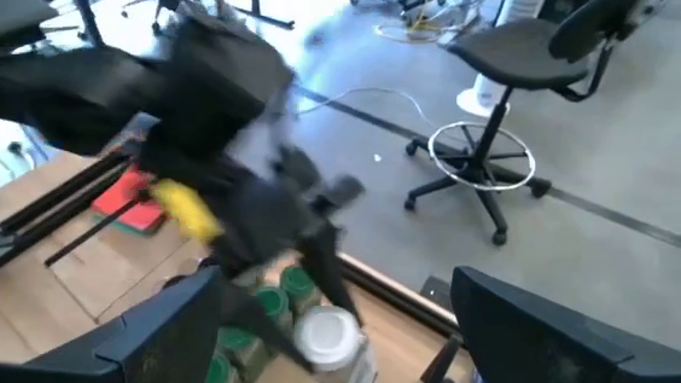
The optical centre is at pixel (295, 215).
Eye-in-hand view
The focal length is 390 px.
Question: position of the white-lidded jar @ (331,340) wrt camera, x right, y down, z forward, units centimetres?
Answer: (2.0, 8.7, 27.1)

Question: Measured from the camera, what are the coordinates of the green lid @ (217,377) along x right, y down, z forward? Please use centimetres.
Answer: (-8.3, 16.0, 38.4)

